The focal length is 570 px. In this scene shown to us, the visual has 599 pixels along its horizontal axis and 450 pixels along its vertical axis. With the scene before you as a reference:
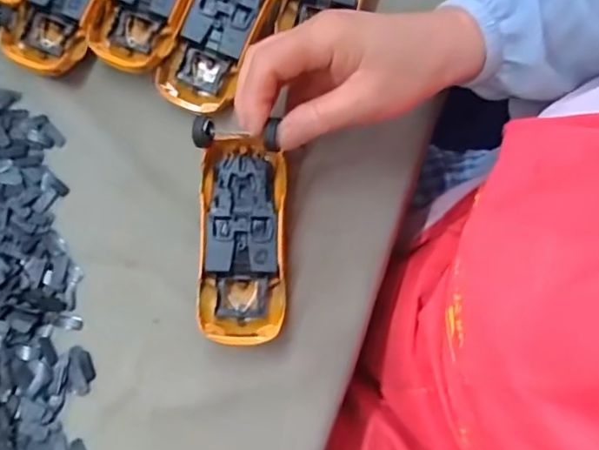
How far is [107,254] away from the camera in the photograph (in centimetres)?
36.5

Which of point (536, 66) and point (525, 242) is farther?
point (536, 66)

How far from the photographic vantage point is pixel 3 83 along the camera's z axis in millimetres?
392

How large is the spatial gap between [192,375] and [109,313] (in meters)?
0.07

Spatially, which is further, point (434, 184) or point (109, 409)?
point (434, 184)

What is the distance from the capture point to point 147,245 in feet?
1.22

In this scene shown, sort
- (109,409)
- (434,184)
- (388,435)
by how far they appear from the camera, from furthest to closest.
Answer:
(434,184) > (388,435) > (109,409)

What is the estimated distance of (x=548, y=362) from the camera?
243mm

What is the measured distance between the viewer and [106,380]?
350 millimetres

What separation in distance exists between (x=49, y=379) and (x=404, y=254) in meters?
0.28

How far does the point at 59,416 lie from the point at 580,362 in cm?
28.9

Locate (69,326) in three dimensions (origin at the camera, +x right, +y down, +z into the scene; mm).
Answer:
(-150, 67, 356)

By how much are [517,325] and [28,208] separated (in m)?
0.30

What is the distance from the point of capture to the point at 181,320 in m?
0.36

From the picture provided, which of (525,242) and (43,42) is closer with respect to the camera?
(525,242)

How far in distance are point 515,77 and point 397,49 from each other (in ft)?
0.25

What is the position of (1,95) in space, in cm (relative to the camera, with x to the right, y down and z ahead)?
(-21.4, -9.3, 39.0)

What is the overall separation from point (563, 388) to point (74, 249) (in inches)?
11.52

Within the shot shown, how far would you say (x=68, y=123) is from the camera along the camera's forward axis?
38.4 cm

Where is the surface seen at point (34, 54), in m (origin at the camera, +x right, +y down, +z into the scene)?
(-0.184, -0.119, 0.380)

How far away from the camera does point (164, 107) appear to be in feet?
1.27

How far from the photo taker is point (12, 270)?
0.35 metres

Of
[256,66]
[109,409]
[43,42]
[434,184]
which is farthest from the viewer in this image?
[434,184]
